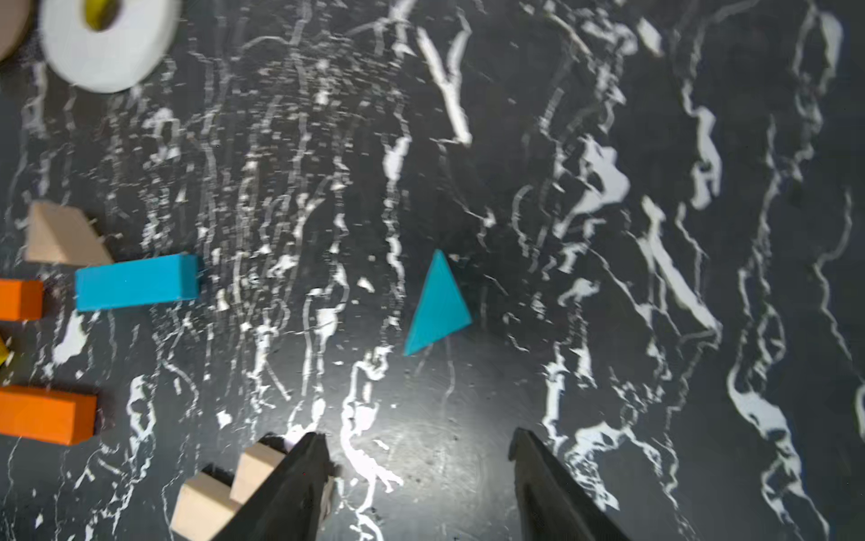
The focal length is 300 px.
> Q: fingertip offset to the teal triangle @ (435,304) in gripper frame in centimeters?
0.7 centimeters to the right, 0.3 centimeters up, 7.3 centimeters forward
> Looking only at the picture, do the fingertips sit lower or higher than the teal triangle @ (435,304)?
lower
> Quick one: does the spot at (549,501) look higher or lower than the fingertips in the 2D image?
lower
